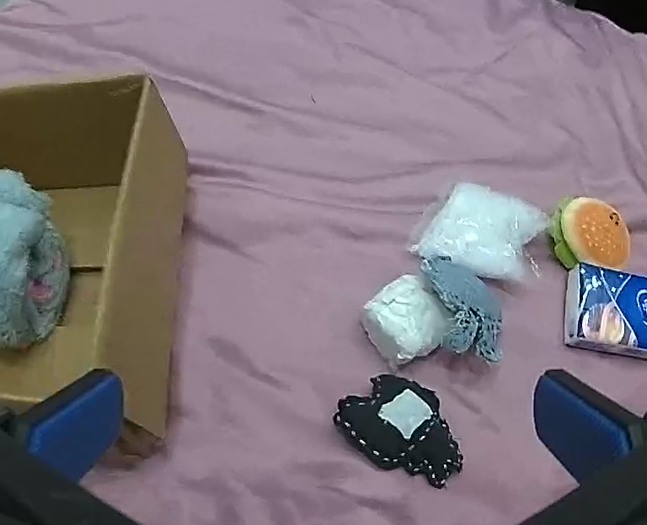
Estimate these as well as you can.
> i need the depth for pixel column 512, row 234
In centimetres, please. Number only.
36.8
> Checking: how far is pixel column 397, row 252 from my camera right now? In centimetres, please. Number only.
38.5
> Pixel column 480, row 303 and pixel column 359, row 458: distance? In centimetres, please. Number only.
10.6
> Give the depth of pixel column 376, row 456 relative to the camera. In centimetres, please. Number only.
30.0
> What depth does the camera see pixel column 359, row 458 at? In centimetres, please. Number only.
30.8
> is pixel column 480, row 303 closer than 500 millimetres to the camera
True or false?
True
